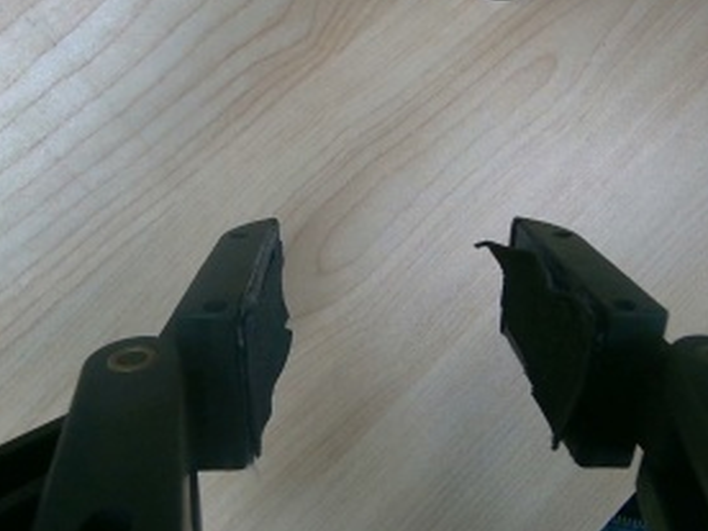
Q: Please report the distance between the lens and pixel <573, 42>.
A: Roughly 183 mm
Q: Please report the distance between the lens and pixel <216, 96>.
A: Roughly 165 mm
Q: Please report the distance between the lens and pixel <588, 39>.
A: Roughly 183 mm
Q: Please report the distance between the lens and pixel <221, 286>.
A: Roughly 87 mm
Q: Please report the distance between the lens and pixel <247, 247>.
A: Roughly 100 mm
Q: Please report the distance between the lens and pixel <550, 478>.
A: Roughly 183 mm
